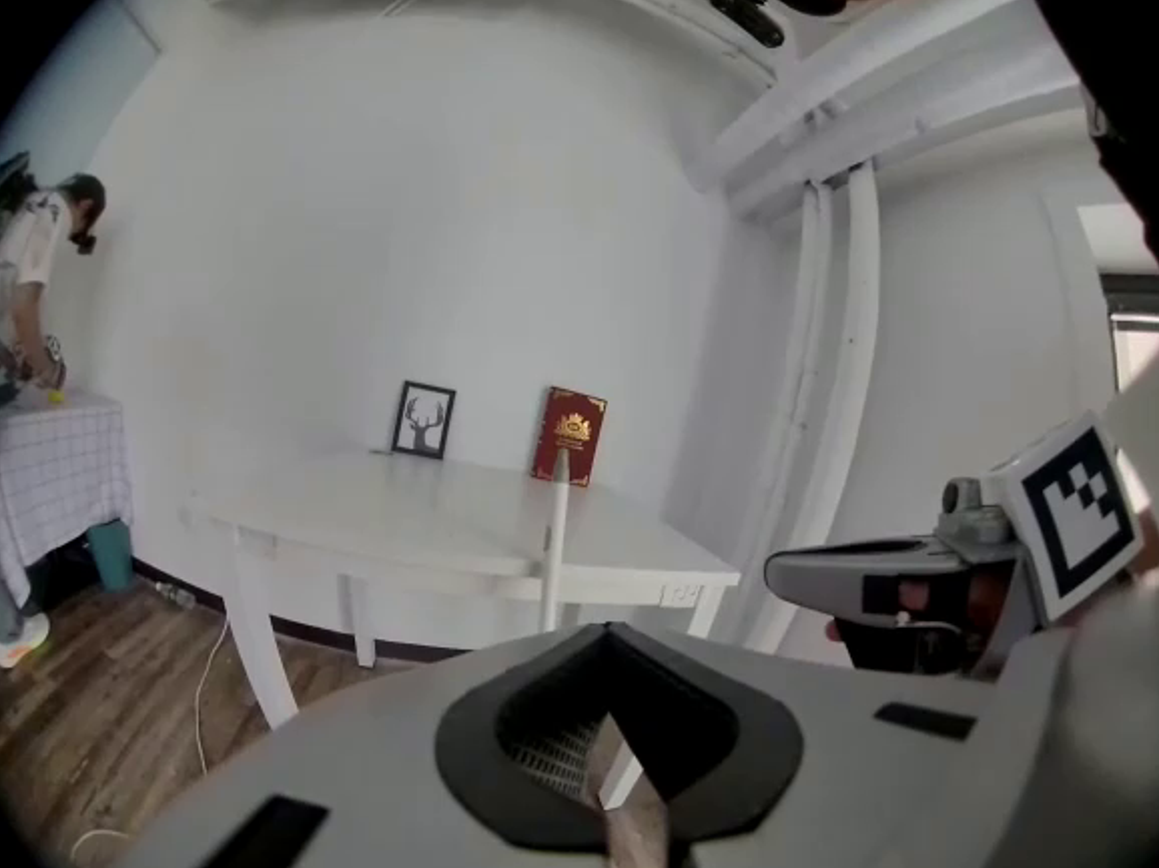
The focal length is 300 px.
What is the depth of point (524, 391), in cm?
84.9
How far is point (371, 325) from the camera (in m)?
0.685
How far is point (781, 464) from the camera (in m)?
0.770
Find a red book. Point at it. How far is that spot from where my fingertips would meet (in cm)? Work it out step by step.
Where the fingertips would meet: at (618, 606), depth ≈ 11.0 cm
Red book: at (574, 417), depth ≈ 87.2 cm
Forward = object depth − fingertip depth = 87.2 − 11.0 = 76.2 cm
Right of the fingertips ≈ -7.6 cm
Down from the fingertips ≈ -20.0 cm
Distance = √(forward² + right² + down²) = √(76.2² + (-7.6)² + (-20.0)²) = 79.1 cm
